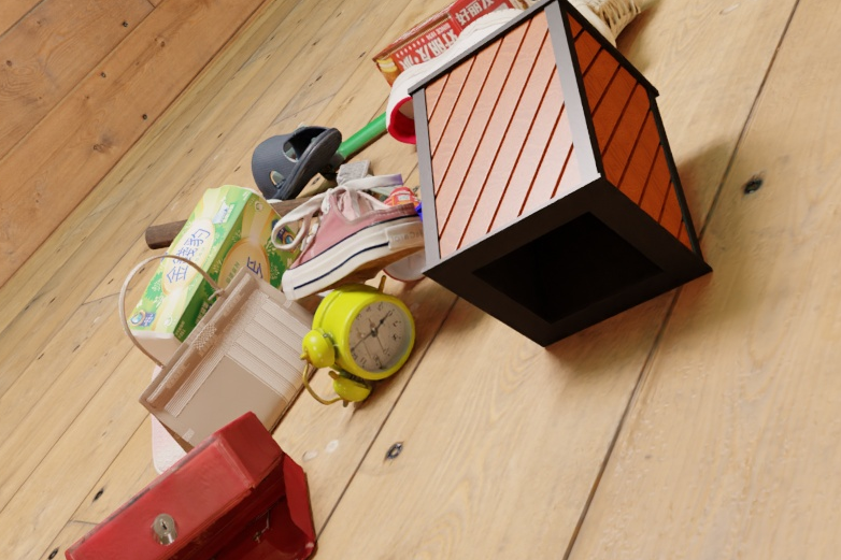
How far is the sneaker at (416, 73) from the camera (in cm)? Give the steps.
Edge pixels: (504, 8), (397, 140)
Actual size across the view ≈ 20.7 cm
Size in pixels = √((504 - 397)² + (140 - 8)²) = 170 px
Focal length ≈ 990 px
Distance from the camera = focal length · actual size / size in pixels = 990 · 20.7 / 170 = 120.5 cm
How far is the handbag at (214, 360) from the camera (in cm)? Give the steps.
Edge pixels: (296, 301), (185, 449)
Actual size across the view ≈ 17.7 cm
Size in pixels = √((296 - 185)² + (449 - 301)²) = 185 px
Distance from the camera = focal length · actual size / size in pixels = 990 · 17.7 / 185 = 94.7 cm
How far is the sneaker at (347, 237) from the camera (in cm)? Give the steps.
Edge pixels: (271, 242), (416, 199)
Actual size across the view ≈ 13.9 cm
Size in pixels = √((416 - 271)² + (242 - 199)²) = 151 px
Distance from the camera = focal length · actual size / size in pixels = 990 · 13.9 / 151 = 91.1 cm
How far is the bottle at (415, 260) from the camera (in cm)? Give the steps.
Edge pixels: (406, 187), (404, 284)
Actual size across the view ≈ 10.0 cm
Size in pixels = √((406 - 404)² + (284 - 187)²) = 97 px
Distance from the camera = focal length · actual size / size in pixels = 990 · 10.0 / 97 = 102.1 cm
